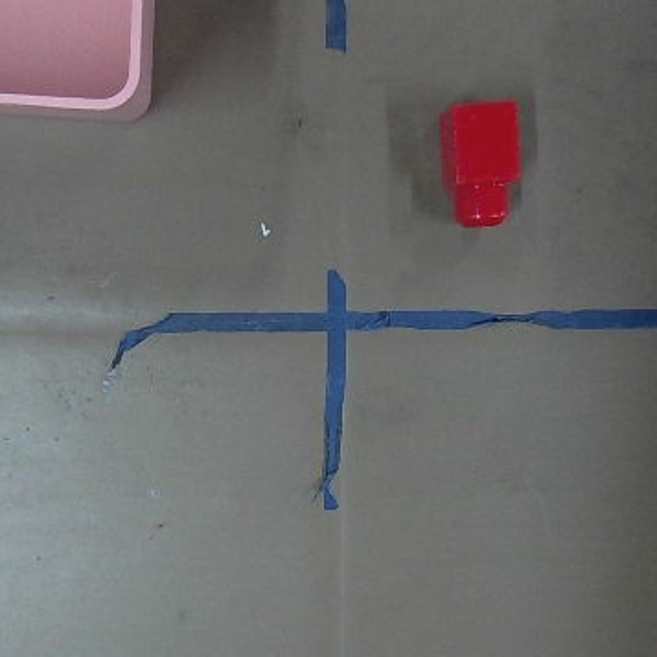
Q1. I need the width of the red block at (483, 133).
A1. That'd be about 3.6 cm.

Q2. The red block at (483, 133) — real length?
A2. Looks like 5.9 cm.

Q3. Report the depth value at the red block at (483, 133).
A3. The depth is 40.4 cm.

